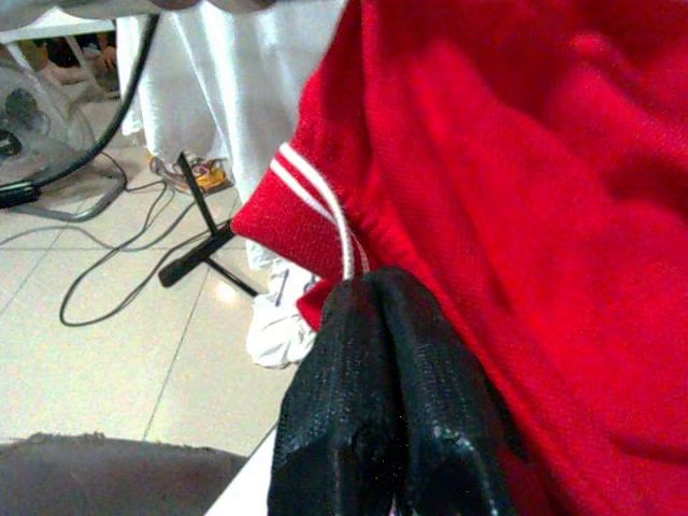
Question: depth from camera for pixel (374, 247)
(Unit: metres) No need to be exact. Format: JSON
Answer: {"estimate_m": 0.11}

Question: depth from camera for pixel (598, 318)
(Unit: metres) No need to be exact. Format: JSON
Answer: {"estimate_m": 0.09}

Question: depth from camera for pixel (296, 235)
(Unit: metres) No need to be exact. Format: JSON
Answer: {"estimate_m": 0.11}

